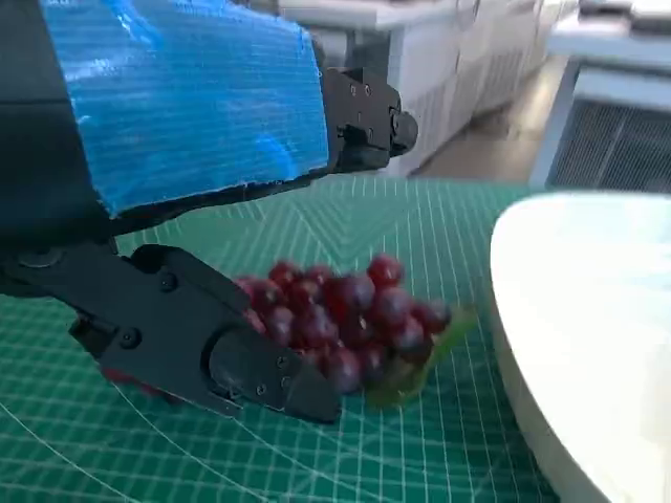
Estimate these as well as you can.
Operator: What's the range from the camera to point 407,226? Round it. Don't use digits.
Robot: Thirty-five centimetres.
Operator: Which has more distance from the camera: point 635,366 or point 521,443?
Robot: Point 635,366.
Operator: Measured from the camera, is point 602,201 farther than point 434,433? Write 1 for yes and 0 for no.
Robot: 1
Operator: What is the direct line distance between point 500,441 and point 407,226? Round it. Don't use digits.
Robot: Nineteen centimetres.
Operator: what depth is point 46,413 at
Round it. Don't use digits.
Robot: Twenty centimetres.
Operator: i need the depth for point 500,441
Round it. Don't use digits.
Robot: Nineteen centimetres.
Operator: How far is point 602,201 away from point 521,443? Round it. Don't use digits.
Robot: Eighteen centimetres.
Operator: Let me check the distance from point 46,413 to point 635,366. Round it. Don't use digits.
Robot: Thirty-one centimetres.
